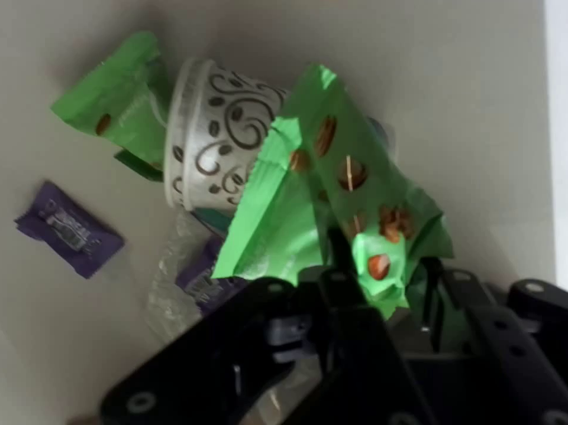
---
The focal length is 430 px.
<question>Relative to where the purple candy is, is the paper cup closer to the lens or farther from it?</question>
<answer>closer</answer>
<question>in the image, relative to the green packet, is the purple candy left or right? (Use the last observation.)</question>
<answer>left</answer>
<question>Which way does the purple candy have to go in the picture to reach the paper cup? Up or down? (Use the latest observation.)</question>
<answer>up</answer>
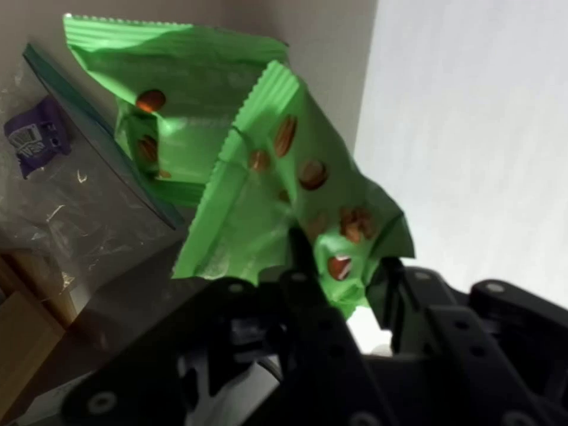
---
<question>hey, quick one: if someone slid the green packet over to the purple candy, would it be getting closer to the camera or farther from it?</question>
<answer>farther</answer>
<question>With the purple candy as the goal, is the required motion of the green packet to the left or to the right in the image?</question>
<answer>left</answer>
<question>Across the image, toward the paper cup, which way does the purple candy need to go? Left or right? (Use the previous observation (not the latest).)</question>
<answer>right</answer>
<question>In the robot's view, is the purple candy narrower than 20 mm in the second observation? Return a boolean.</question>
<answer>False</answer>
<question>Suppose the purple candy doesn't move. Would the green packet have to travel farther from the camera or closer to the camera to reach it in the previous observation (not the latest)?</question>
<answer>farther</answer>
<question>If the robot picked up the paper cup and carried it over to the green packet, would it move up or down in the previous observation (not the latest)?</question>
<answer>down</answer>
